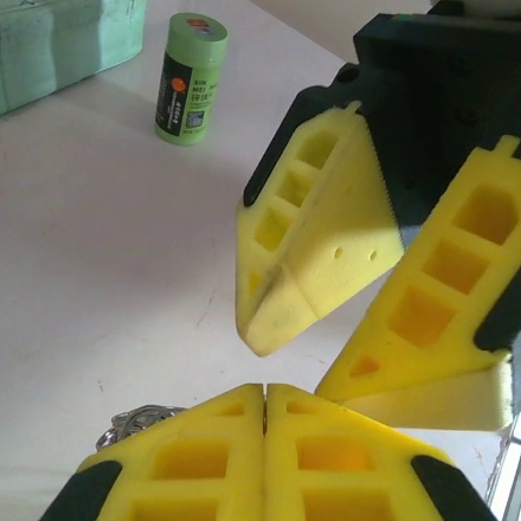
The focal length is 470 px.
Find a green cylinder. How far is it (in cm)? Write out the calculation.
Location: (195, 46)
Edge pixels: (180, 143), (201, 14)
Apparent size = √((201 - 180)² + (143 - 14)²) = 131 px
Physical size ≈ 11.3 cm
Distance from the camera = focal length × physical size / apparent size = 470 × 11.3 / 131 = 40.5 cm
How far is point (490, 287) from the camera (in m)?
0.081
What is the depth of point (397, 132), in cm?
12.1
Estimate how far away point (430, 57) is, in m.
0.110
